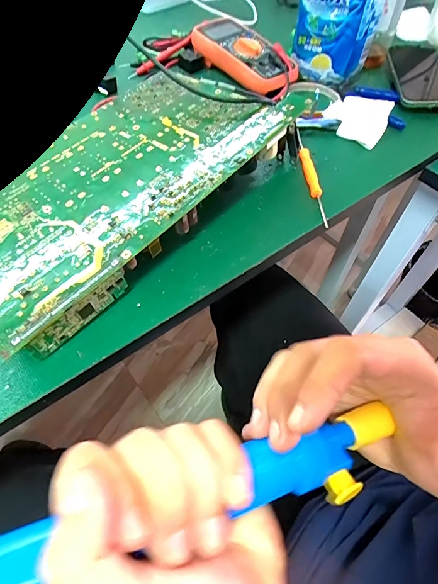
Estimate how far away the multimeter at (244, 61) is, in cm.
53.1
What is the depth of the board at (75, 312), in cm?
27.9
